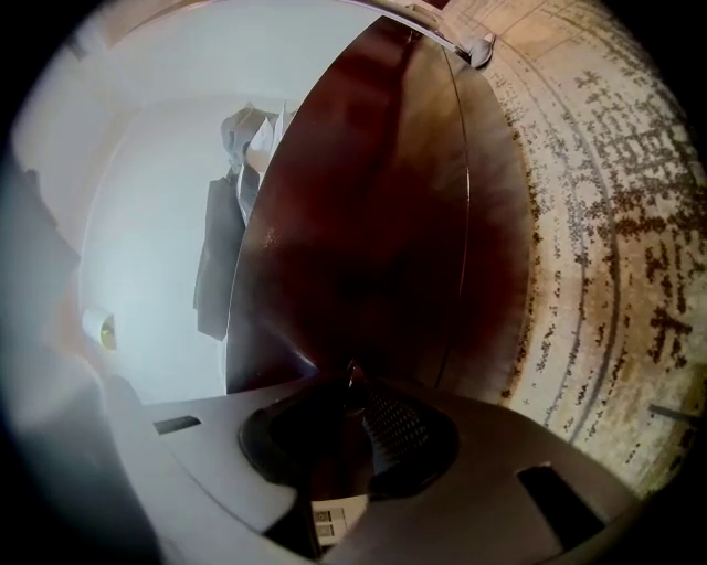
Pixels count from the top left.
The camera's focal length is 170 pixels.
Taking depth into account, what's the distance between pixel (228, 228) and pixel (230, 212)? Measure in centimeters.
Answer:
4.9 centimeters.
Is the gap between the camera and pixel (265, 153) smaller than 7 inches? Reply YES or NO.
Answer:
NO.
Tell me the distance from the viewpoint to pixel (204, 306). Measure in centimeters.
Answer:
32.9 centimeters.
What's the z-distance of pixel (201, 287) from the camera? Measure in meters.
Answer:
0.323 meters.
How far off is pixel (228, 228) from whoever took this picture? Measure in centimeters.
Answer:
36.7 centimeters.
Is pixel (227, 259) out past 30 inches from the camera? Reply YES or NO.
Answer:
NO.
